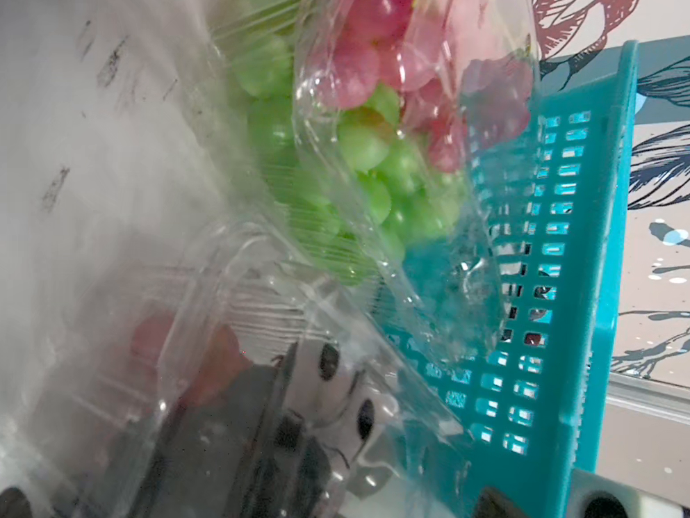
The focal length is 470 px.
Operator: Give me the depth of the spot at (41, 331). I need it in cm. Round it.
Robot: Approximately 11 centimeters
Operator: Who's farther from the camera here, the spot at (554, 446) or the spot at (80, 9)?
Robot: The spot at (554, 446)
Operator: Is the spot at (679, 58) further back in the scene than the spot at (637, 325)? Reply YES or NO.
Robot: NO
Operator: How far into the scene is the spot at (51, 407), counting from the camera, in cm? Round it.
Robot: Approximately 11 centimeters
